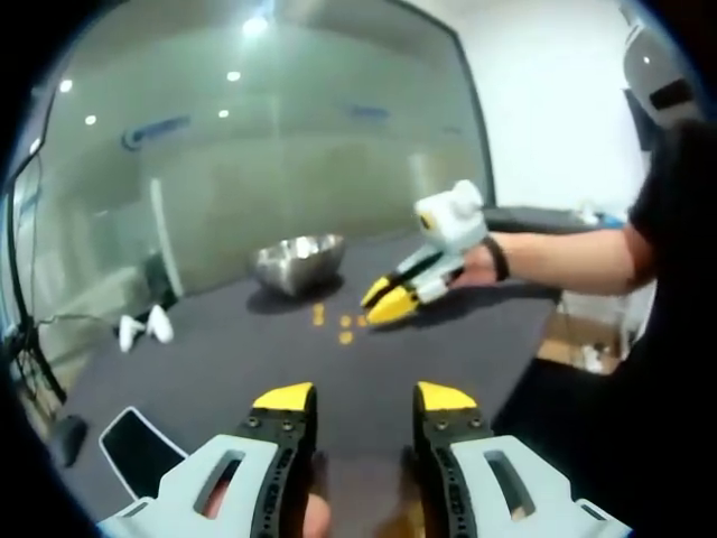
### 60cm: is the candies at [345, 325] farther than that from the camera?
No

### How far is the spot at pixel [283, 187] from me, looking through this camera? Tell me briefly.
About 71.1cm.

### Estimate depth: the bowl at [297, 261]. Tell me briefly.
Depth: 36.0cm.

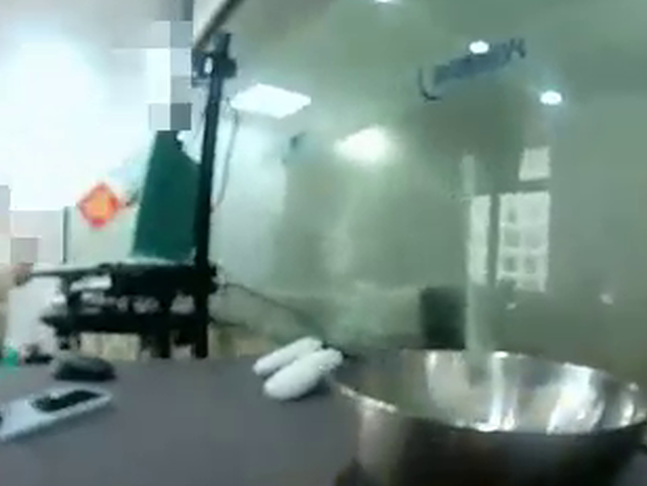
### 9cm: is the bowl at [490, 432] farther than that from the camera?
Yes

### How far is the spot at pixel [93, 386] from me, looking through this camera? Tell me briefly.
About 51.1cm.

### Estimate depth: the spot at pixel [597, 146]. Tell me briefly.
Depth: 50.0cm.

